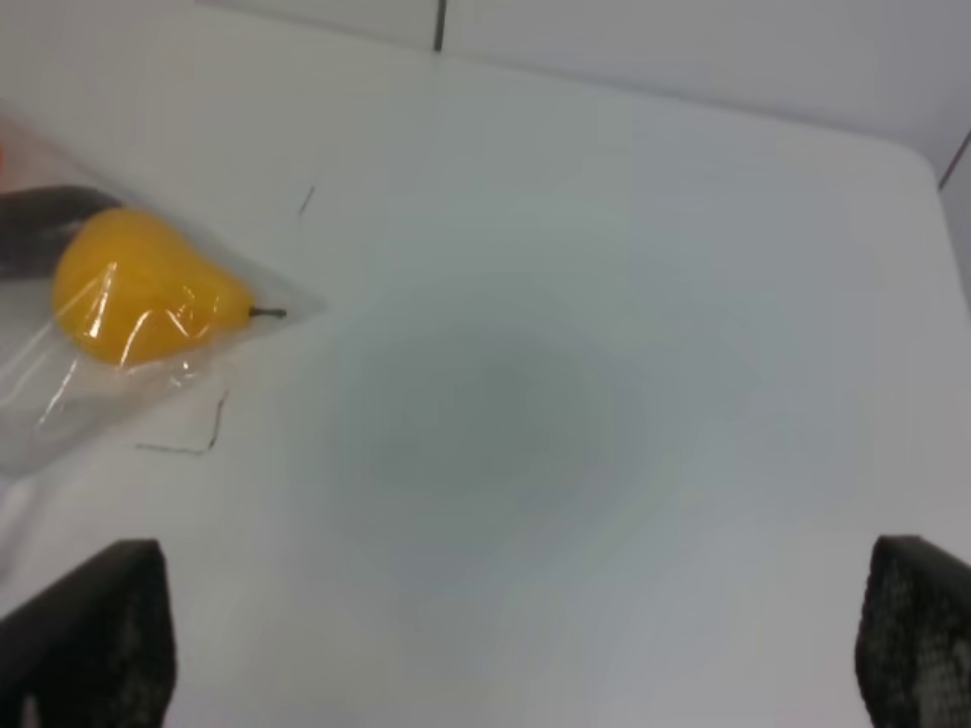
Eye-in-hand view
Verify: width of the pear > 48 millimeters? yes
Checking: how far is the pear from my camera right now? about 469 millimeters
